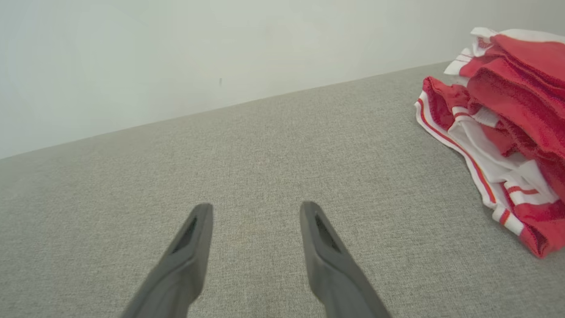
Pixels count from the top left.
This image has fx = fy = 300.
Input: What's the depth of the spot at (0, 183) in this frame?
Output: 37.6 cm
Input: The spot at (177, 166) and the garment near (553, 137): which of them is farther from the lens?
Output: the spot at (177, 166)
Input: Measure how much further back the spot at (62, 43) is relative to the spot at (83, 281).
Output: 37.6 cm
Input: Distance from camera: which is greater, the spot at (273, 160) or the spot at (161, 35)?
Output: the spot at (161, 35)
